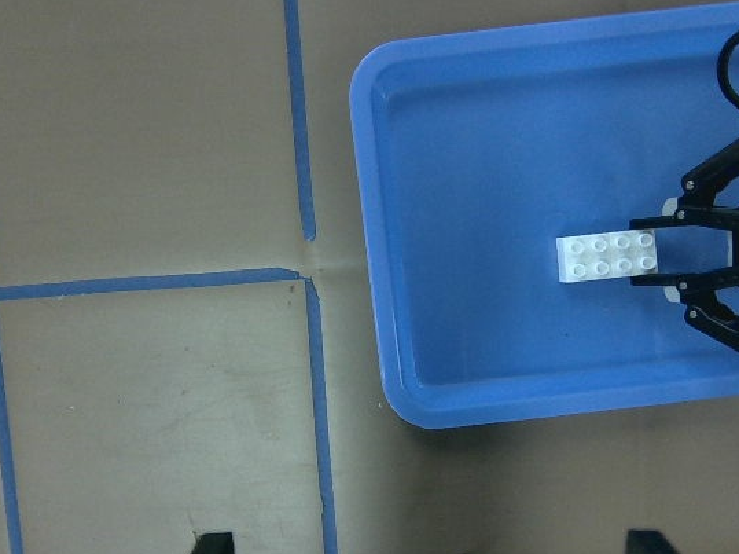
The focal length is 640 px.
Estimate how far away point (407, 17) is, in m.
0.455
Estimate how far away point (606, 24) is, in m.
0.424
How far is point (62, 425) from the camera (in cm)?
48.1
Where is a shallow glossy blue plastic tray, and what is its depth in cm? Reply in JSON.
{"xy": [507, 140], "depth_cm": 46.0}
